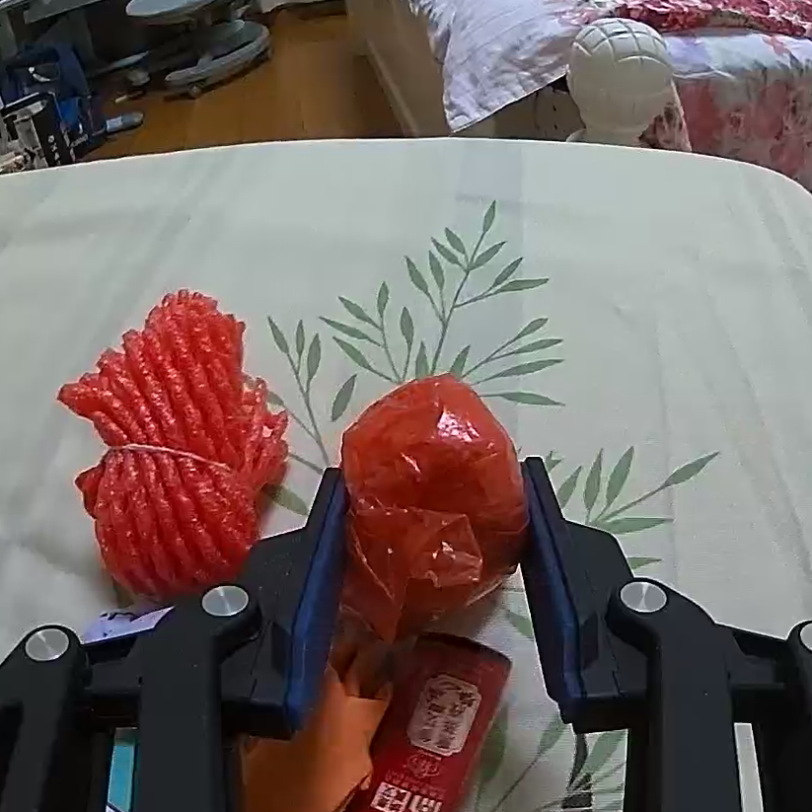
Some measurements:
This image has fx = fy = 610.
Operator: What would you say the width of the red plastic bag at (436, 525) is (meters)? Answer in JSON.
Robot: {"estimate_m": 0.030}
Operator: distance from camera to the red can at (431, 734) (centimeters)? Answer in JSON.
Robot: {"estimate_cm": 10.8}
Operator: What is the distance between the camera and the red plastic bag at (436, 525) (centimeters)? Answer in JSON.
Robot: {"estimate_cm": 9.8}
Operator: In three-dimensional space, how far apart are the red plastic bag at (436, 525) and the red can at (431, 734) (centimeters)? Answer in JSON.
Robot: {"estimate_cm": 5.3}
